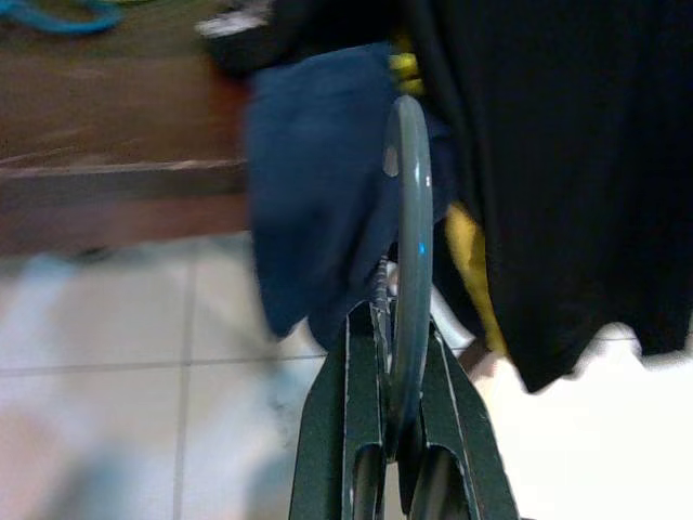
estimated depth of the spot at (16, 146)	8 in.
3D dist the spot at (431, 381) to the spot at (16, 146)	9 in.
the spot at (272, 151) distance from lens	8 in.
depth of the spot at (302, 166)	8 in.
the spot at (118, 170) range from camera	8 in.
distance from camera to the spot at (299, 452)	3 in.
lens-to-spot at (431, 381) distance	3 in.
